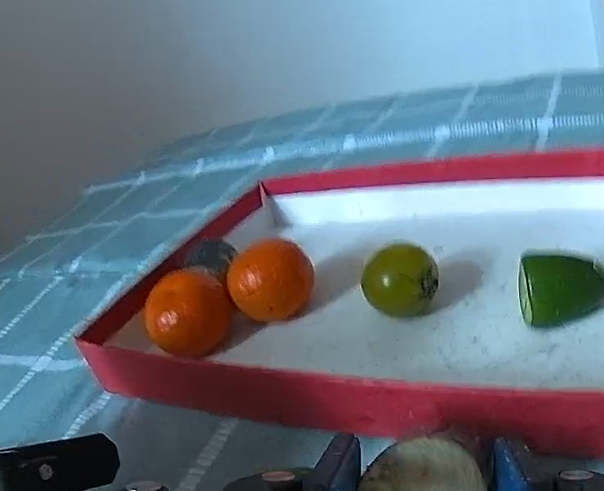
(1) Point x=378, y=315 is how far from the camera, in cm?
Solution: 28.1 cm
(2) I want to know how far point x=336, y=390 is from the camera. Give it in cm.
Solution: 20.0 cm
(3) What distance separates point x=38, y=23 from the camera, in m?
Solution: 0.983 m
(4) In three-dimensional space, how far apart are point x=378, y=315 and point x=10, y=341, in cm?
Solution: 28.6 cm
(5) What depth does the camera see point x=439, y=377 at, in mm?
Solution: 228 mm
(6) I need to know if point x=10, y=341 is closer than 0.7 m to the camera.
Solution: Yes
